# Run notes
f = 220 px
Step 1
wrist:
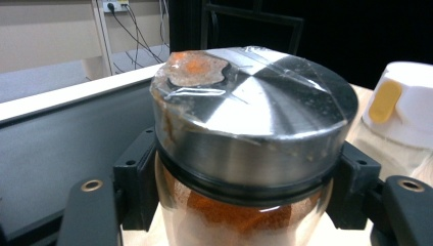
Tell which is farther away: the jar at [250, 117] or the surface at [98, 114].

The surface at [98, 114]

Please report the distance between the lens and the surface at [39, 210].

Roughly 20.2 centimeters

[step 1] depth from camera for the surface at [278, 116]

Roughly 6.1 centimeters

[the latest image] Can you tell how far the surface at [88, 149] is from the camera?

Roughly 27.2 centimeters

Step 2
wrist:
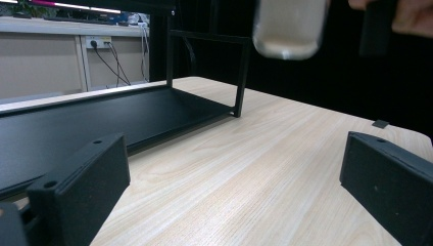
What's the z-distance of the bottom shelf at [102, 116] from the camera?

Roughly 32.5 centimeters

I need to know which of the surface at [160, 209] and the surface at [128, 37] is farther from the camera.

The surface at [128, 37]

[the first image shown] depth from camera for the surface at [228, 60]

Roughly 9.1 centimeters

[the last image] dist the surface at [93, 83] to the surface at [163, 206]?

Roughly 162.6 centimeters

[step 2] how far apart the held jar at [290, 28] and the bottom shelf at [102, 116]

Roughly 28.0 centimeters

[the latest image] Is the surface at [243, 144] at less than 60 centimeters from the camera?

Yes

